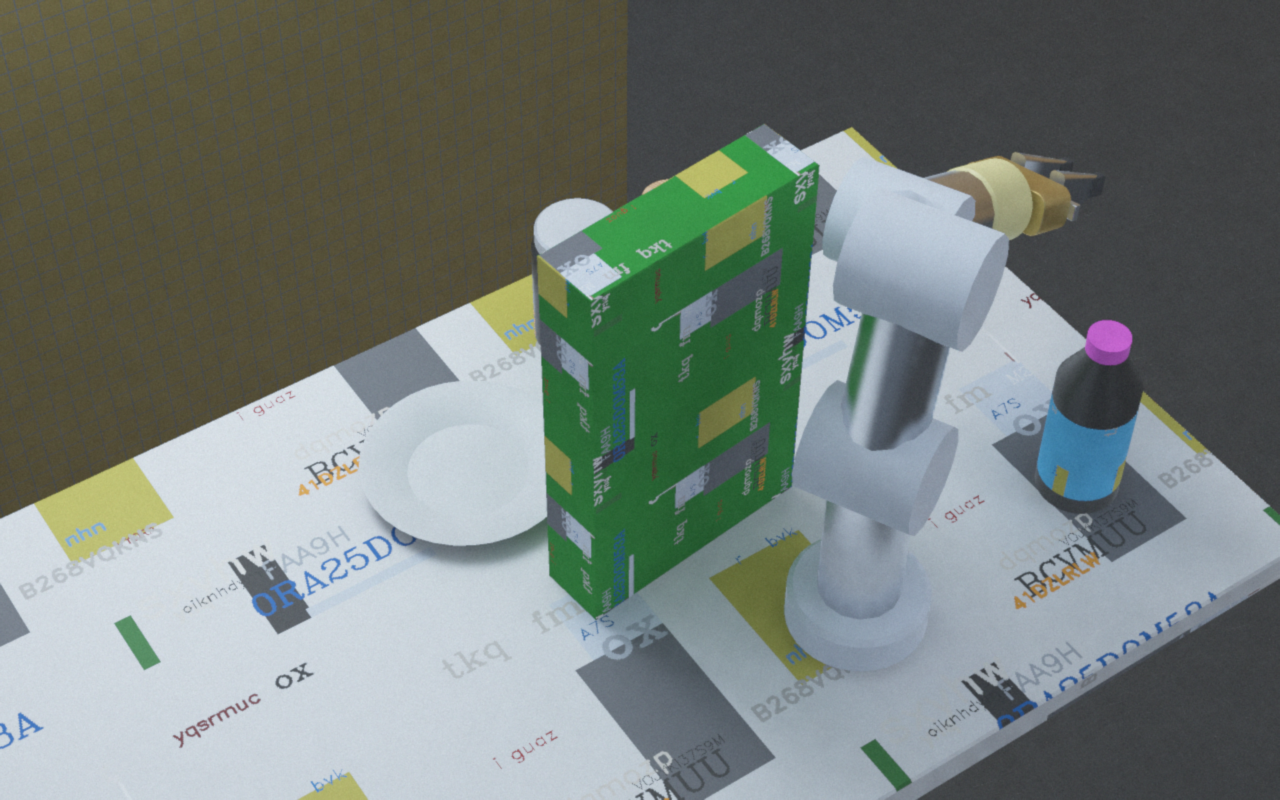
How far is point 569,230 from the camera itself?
1.677m

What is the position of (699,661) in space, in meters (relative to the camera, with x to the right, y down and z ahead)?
(0.041, 0.179, 1.559)

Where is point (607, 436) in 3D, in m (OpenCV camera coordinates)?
(-0.021, 0.023, 1.449)

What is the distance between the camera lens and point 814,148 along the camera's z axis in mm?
1911

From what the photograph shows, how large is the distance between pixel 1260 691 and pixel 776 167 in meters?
1.326

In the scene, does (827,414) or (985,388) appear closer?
(827,414)

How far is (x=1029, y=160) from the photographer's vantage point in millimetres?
1691

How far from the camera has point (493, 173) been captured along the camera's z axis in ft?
7.409

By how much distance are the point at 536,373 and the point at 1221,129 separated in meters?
1.693

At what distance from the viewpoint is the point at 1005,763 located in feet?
8.039

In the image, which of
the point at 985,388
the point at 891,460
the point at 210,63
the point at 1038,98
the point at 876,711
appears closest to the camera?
the point at 891,460

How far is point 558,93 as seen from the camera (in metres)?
2.238

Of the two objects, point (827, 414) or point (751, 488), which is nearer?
point (827, 414)

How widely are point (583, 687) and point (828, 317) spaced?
39.6 cm

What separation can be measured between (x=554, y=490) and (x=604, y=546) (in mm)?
50

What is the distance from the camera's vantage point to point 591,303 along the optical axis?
1.349 metres

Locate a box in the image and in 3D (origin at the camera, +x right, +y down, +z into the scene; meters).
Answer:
[674,366], at (0.022, -0.021, 1.454)

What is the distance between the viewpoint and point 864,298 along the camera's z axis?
136.7 centimetres
